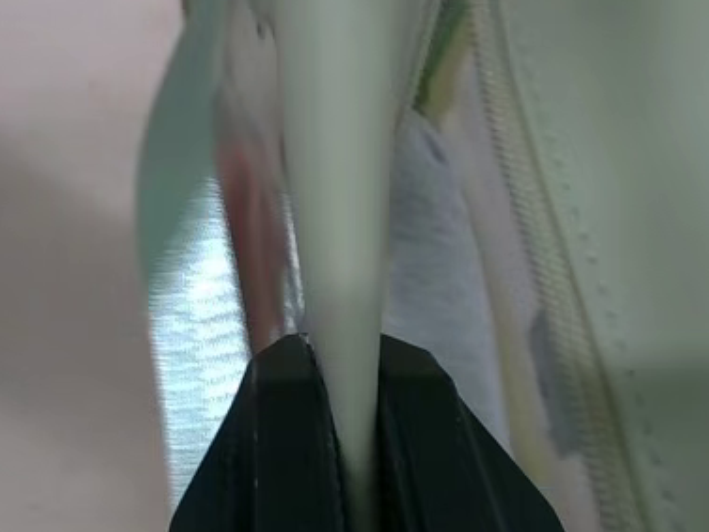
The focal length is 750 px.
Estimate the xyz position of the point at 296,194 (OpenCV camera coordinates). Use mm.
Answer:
(-6, -8, 81)

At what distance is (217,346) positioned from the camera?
11.1 centimetres

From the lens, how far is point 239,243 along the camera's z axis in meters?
0.110

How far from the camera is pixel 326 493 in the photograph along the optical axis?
0.204 ft

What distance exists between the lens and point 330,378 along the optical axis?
7.5 centimetres

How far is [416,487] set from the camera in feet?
0.214

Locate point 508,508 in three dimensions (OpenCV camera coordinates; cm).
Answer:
(1.3, 2.1, 6.7)

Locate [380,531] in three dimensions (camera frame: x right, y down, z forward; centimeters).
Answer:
(0.2, 2.5, 6.9)

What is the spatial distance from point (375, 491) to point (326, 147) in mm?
36

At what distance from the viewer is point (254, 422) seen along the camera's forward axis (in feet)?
0.226

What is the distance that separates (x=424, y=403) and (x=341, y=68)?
3.7cm

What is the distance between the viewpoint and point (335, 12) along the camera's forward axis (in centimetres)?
8.4

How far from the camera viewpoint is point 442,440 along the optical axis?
0.229ft

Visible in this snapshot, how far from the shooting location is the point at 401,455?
0.224 feet
